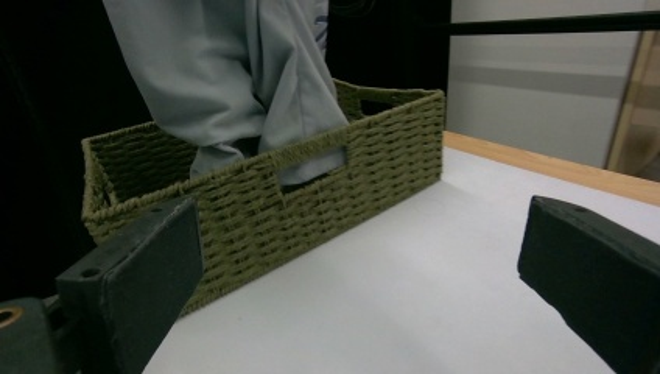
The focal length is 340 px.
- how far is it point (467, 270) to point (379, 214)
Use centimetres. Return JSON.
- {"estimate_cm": 12.7}
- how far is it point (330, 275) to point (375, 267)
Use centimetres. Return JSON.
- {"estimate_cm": 4.4}
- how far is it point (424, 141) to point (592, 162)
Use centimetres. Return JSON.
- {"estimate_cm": 127.1}
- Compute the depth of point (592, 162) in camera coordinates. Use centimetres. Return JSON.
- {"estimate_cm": 130.1}
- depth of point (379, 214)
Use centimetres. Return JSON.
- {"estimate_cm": 40.6}
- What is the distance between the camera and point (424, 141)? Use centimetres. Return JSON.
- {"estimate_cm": 40.9}
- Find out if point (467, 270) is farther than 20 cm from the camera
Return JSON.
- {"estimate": true}
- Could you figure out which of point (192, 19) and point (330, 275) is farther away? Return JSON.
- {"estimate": "point (330, 275)"}
